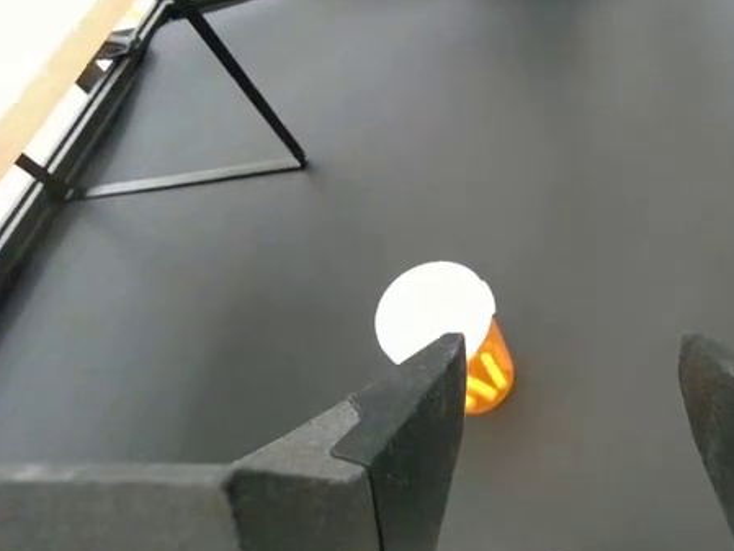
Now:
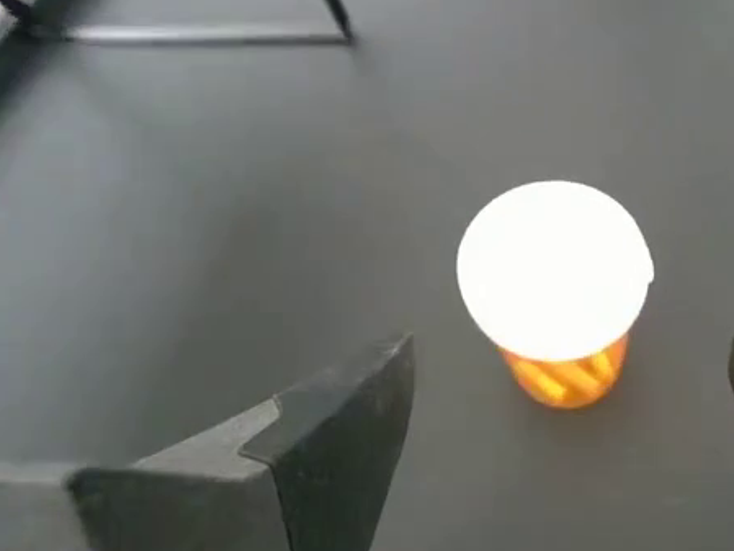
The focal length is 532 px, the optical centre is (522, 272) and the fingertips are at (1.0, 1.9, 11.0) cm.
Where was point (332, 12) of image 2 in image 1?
[288, 147]
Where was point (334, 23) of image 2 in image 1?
[291, 155]
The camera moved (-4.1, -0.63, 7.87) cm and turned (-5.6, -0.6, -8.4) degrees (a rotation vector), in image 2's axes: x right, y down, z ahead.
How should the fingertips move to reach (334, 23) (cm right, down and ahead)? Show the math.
Same point in image 1: (291, 155)
Lens distortion: small
With the camera's turn undone = (291, 155) rotated by (5.6, 0.6, 8.4) degrees = (315, 67)
Parallax in y = 67 - 23 = 44 px
Pixels from centre = 67 - 272 = -205 px
Depth = (focal length · move down - pixels from centre · move ahead) / parallax = (532 · (-0.63) - (-205) · 7.87) / 44 = (-335.16 - (-1613.35)) / 44 = 1278.19 / 44 = 29.0 cm
Right of the camera ≈ -10.4 cm
Down from the camera ≈ -13.8 cm
Offset = (right, down, depth) - fingertips = (-10.4, -13.8, 29.0) - (1.0, 1.9, 11.0) = (-11.4, -15.7, 18.0) cm
Would the fingertips close on that exact spot? no
